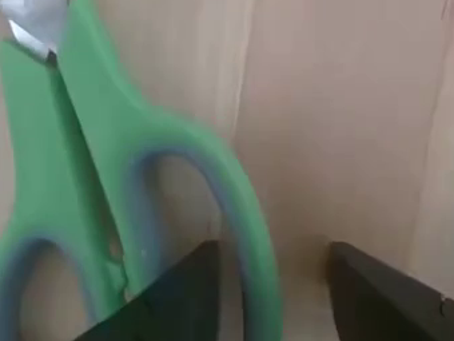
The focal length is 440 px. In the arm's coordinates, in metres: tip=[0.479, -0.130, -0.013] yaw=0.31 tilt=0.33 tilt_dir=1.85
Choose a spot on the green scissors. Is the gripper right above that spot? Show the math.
Green scissors: pixel (91, 134)
Where the gripper would land: (268, 268)
Gap right in the picture ≈ -0.041 m
Gap up in the picture ≈ 0.033 m
Picture right, in the arm's axes = (cos(yaw), sin(yaw)) = (cos(0.31), sin(0.31)) = (0.952, 0.305)
Picture up, in the arm's axes = (-sin(yaw), cos(yaw)) = (-0.305, 0.952)
Move = gap right · picture right + gap up · picture up = -0.041 · (0.952, 0.305) + 0.033 · (-0.305, 0.952) = (-0.049, 0.019) m
Goal = tip + move = (0.479, -0.130) + (-0.049, 0.019) = (0.430, -0.111) m
Length of the move = √((-0.049)² + 0.019²) = 0.053 m
Lined up (within 0.02 m)? 0.053 ≥ 0.02, so no
